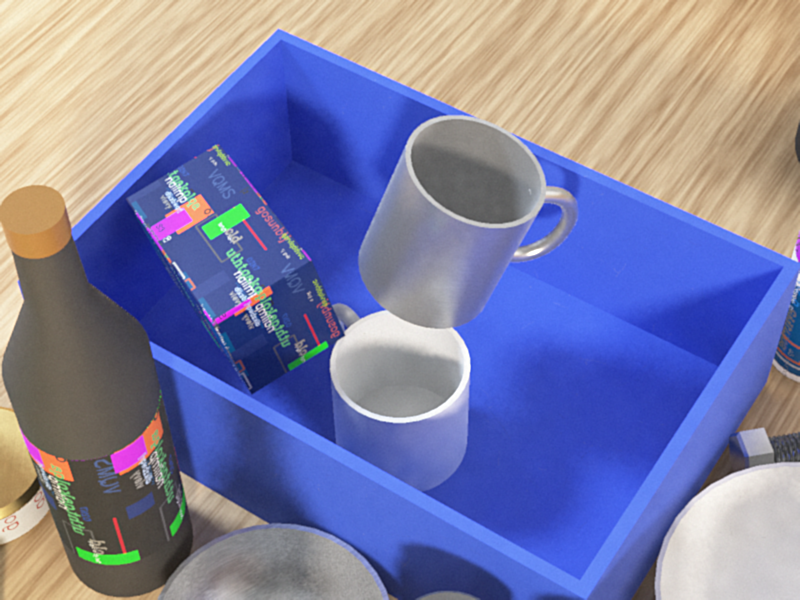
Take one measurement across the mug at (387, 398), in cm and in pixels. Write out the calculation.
Physical size ≈ 8.0 cm
Endpoints: (332, 396), (468, 401)
Size in pixels = √((468 - 332)² + (401 - 396)²) = 136 px
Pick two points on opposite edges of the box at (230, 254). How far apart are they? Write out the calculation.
Physical size ≈ 14.3 cm
Endpoints: (173, 170), (304, 361)
Size in pixels = √((304 - 173)² + (361 - 170)²) = 232 px
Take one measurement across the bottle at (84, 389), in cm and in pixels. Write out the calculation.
Physical size ≈ 7.3 cm
Endpoints: (15, 413), (154, 367)
Size in pixels = √((154 - 15)² + (413 - 367)²) = 146 px
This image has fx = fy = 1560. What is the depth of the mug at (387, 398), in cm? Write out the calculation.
Distance = focal length × physical size / size in pixels = 1560 × 8.0 / 136 = 91.8 cm
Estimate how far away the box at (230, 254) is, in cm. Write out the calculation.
Distance = focal length × physical size / size in pixels = 1560 × 14.3 / 232 = 96.2 cm
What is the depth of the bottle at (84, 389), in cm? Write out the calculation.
Distance = focal length × physical size / size in pixels = 1560 × 7.3 / 146 = 78.0 cm
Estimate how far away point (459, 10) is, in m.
1.23
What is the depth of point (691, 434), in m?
0.84
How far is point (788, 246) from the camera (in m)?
1.08
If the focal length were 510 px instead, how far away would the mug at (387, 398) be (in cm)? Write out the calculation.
Distance = focal length × physical size / size in pixels = 510 × 8.0 / 136 = 30.0 cm
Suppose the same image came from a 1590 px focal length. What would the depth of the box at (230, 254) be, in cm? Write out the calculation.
Distance = focal length × physical size / size in pixels = 1590 × 14.3 / 232 = 98.0 cm
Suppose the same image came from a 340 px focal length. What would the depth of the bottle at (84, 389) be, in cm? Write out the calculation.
Distance = focal length × physical size / size in pixels = 340 × 7.3 / 146 = 17.0 cm
